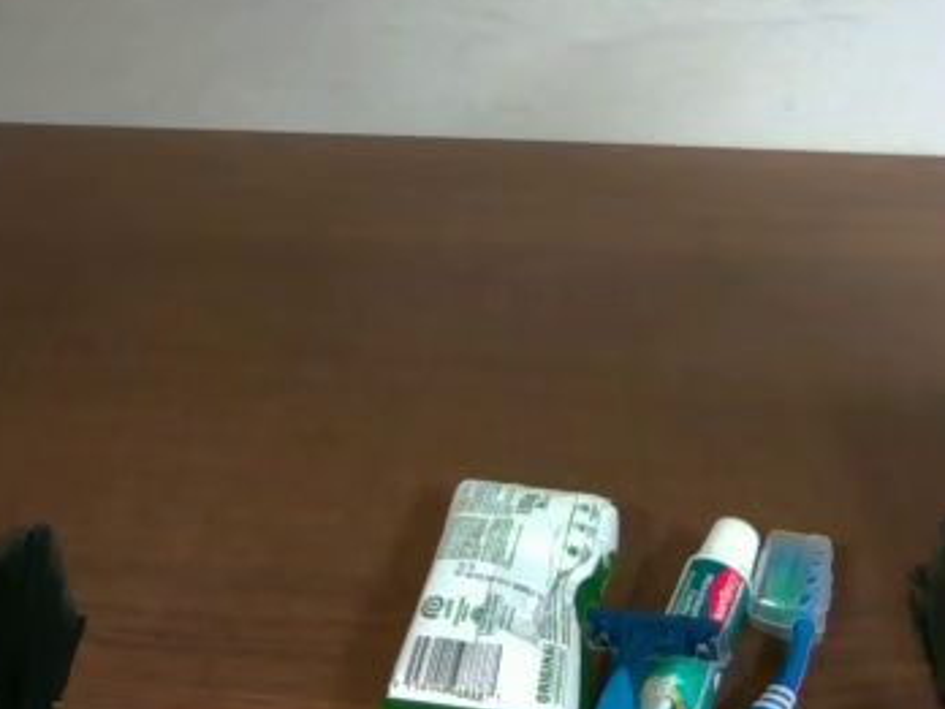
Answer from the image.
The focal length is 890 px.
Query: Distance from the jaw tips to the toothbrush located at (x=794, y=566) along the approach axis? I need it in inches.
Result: 6 in
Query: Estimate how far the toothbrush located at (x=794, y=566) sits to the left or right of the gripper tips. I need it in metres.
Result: right 0.10 m
